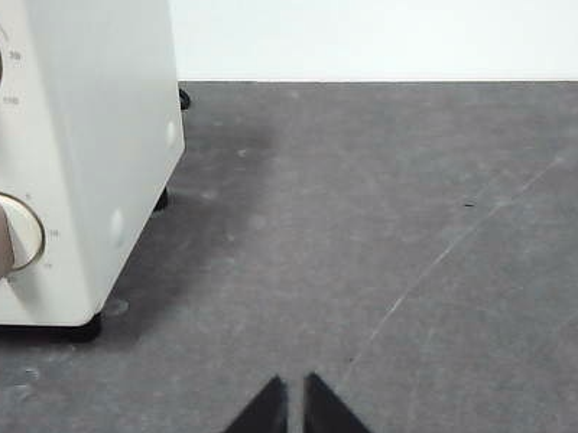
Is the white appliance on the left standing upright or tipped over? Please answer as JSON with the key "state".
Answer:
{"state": "upright"}
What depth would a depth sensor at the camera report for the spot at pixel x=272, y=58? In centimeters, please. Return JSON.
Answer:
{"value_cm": 69.8}
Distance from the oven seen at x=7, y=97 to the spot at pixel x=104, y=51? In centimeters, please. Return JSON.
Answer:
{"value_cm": 7.0}
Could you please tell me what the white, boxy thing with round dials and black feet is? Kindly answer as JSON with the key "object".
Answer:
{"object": "toaster oven"}
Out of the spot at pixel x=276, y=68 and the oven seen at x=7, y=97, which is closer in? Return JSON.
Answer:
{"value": "oven seen at x=7, y=97"}
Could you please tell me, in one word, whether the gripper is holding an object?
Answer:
No
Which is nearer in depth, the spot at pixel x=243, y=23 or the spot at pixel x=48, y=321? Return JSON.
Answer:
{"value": "spot at pixel x=48, y=321"}
